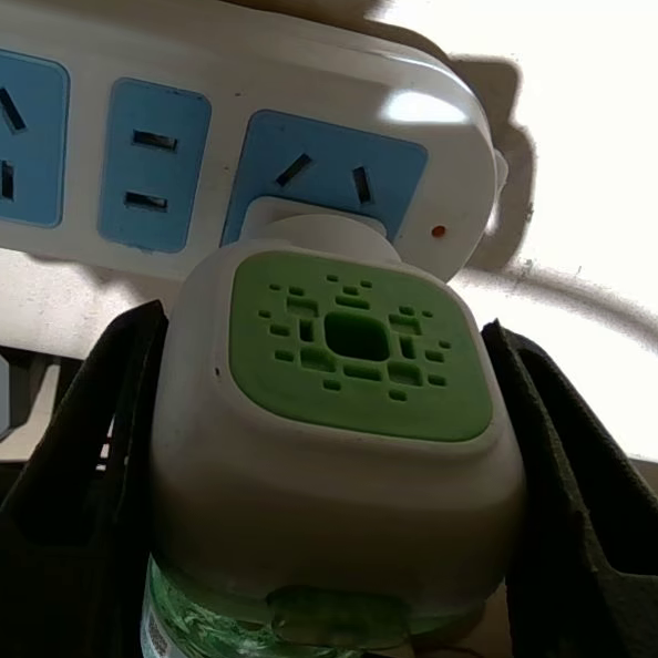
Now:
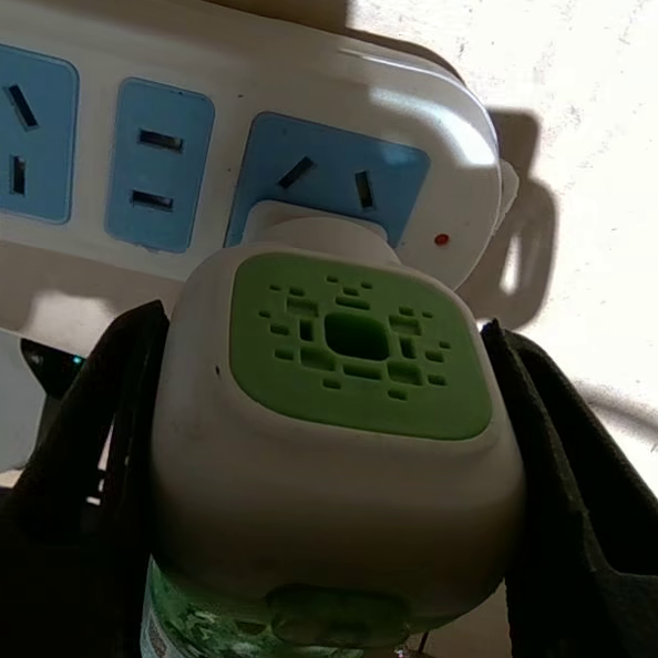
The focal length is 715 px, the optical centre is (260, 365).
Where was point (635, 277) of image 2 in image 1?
hidden
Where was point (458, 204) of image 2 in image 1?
moved
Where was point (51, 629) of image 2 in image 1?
on the gripper
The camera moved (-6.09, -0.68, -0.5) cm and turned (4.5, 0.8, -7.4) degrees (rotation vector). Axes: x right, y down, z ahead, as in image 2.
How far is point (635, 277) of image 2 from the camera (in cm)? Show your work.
In image 1: hidden, so can't triangulate
Estimated depth ≈ 18.4 cm
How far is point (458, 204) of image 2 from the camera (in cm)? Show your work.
In image 1: it moved, so can't triangulate
Estimated depth ≈ 13.2 cm
